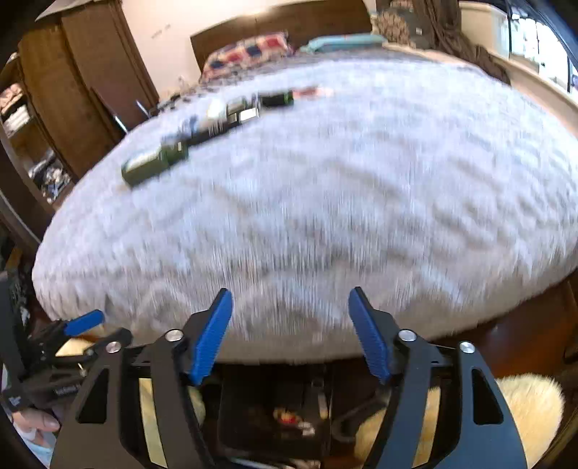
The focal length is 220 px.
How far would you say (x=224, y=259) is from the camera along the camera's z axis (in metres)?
0.15

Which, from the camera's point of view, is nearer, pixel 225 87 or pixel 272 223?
pixel 272 223

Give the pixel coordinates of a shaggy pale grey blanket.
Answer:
(343,202)

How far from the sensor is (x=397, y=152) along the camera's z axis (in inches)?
5.99

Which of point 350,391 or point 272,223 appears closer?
point 272,223

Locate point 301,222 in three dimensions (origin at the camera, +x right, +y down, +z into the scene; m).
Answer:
(0.009, -0.010, 0.142)

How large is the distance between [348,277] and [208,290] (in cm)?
9.7

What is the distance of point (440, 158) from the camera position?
13.9 centimetres

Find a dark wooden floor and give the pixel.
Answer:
[524,336]

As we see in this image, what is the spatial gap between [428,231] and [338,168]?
0.259 ft

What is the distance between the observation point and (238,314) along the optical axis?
0.15 meters

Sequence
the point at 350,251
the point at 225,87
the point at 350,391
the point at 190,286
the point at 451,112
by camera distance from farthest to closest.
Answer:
1. the point at 225,87
2. the point at 350,391
3. the point at 451,112
4. the point at 190,286
5. the point at 350,251

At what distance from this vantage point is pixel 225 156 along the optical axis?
8.87 inches

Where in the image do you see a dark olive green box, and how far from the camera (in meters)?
(146,166), 0.249 meters

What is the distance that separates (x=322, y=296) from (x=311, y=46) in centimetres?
157.9

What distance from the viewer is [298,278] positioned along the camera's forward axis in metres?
0.14

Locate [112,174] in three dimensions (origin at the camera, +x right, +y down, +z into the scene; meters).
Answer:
(-0.403, -0.143, 0.375)

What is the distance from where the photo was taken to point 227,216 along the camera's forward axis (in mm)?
160

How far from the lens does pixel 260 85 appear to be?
48.0 centimetres

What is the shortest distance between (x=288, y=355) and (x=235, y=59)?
5.373 ft
